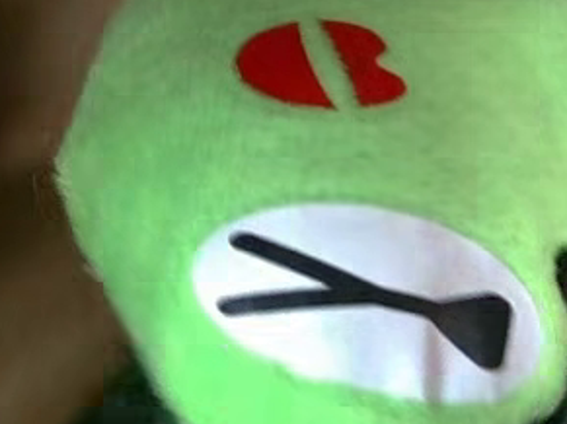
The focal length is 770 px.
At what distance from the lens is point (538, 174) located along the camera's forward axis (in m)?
0.075

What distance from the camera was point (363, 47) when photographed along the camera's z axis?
7.5 cm

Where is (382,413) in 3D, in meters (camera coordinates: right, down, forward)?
(0.008, 0.016, 0.062)

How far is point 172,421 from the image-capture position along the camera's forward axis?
0.067 metres

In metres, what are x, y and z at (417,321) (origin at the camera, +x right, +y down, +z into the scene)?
(0.011, 0.009, 0.063)

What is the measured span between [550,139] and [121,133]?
4.3 centimetres

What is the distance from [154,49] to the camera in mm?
81

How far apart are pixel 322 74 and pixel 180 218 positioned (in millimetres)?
19

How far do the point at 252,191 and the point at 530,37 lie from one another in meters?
0.039

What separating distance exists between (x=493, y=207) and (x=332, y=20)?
2.5 centimetres

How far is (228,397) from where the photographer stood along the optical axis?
0.064 metres

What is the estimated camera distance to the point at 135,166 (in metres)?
0.074

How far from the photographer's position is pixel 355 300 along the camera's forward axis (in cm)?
6.2

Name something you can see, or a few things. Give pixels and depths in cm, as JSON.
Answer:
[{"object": "lime-green plush toy", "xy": [367, 290], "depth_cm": 6.3}]

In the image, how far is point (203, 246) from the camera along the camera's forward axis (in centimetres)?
6.5
